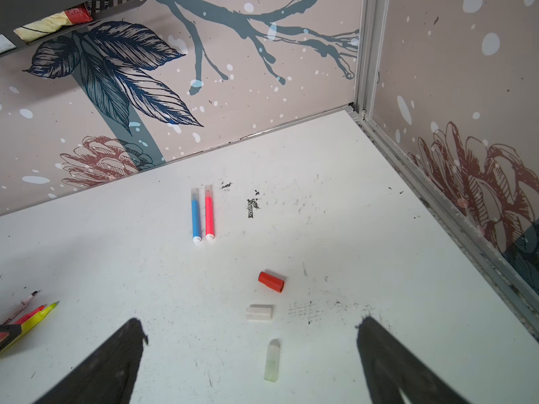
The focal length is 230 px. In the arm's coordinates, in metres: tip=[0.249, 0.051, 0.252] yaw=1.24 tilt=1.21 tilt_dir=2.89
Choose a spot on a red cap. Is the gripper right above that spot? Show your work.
Red cap: at (273, 282)
Spot straight below the gripper: (294, 386)
Offset right in the picture ≈ -0.013 m
Offset up in the picture ≈ 0.116 m
Picture right, in the arm's axes = (cos(yaw), sin(yaw)) = (cos(1.24), sin(1.24)) = (0.325, 0.946)
Picture up, in the arm's axes = (-sin(yaw), cos(yaw)) = (-0.946, 0.325)
Move = offset right × picture right + offset up × picture up = -0.013 × (0.325, 0.946) + 0.116 × (-0.946, 0.325) = (-0.114, 0.025) m
Goal = tip + move = (0.249, 0.051) + (-0.114, 0.025) = (0.135, 0.076) m
Length of the move = √((-0.114)² + 0.025²) = 0.117 m
Lined up (within 0.02 m)? 0.117 ≥ 0.02, so no
